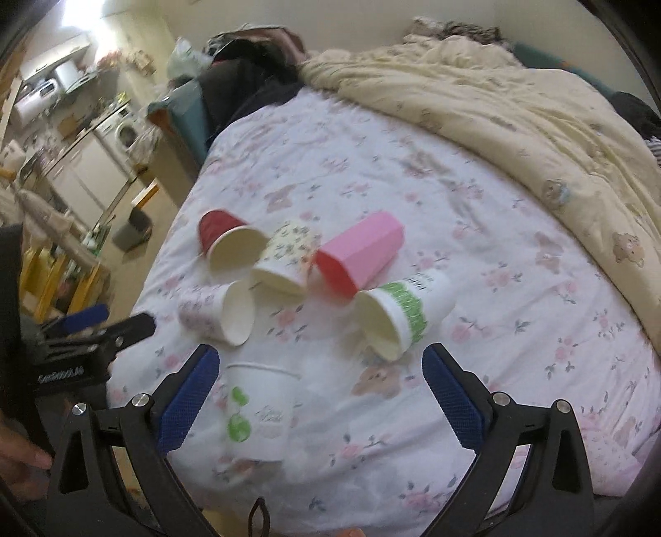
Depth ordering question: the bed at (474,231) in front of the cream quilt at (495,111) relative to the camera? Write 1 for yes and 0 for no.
1
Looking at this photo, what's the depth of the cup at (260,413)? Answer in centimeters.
17.5 centimeters
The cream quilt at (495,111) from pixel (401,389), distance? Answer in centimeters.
53.8 centimeters
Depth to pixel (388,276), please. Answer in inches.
11.6 inches
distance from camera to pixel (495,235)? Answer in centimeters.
28.1 centimeters
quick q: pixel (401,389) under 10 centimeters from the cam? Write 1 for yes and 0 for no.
0
